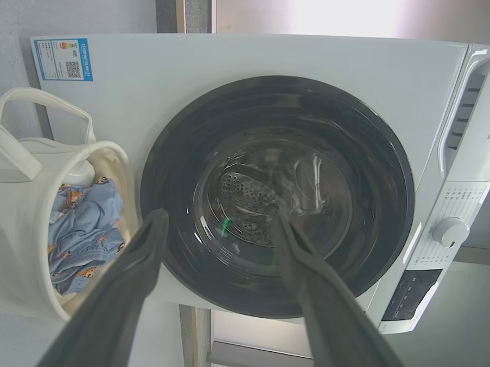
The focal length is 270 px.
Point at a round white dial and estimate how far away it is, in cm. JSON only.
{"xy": [449, 232], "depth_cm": 46.7}
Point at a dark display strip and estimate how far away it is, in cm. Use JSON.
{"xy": [411, 295], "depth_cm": 56.4}
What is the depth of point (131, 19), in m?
0.86
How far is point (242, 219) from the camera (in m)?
0.62
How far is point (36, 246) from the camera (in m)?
0.32
